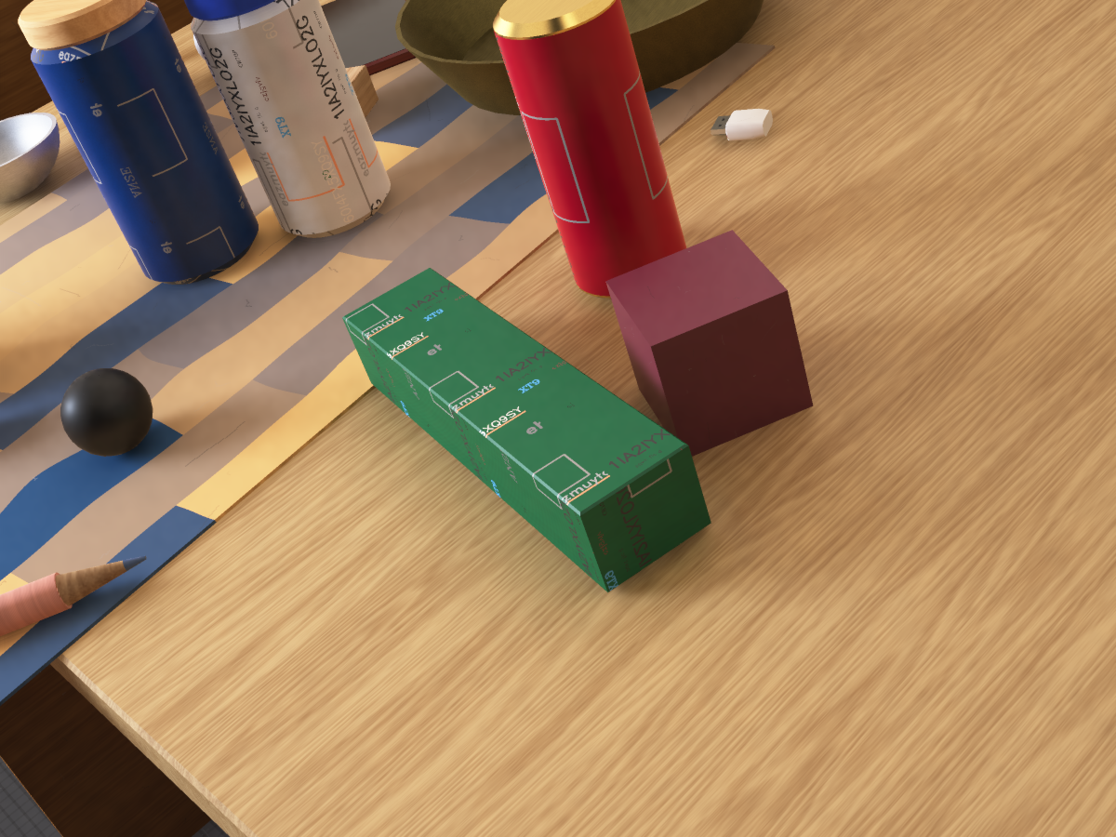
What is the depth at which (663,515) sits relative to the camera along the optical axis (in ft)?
1.64

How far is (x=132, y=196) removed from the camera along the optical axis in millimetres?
745

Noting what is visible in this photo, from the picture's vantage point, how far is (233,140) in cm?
92.6

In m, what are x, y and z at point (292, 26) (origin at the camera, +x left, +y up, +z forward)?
(0.130, 0.192, 0.714)

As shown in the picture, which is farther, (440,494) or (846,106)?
(846,106)

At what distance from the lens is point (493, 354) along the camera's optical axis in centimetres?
57.1

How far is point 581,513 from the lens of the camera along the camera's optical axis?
1.578ft

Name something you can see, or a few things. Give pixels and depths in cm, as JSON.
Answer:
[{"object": "plug", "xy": [743, 125], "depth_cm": 73.1}, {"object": "jar", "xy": [142, 134], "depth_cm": 72.6}]

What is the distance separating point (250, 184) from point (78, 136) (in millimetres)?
144

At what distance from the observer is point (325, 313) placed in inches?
28.13

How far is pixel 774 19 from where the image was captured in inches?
33.26

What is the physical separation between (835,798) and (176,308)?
478 millimetres

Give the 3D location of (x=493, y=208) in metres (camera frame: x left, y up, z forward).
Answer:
(0.033, 0.108, 0.752)

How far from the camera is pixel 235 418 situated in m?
0.66

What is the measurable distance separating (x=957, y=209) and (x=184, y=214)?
38.7 cm

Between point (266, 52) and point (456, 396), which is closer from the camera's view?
point (456, 396)

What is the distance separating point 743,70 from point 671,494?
1.232 ft

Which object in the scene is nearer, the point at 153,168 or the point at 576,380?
the point at 576,380
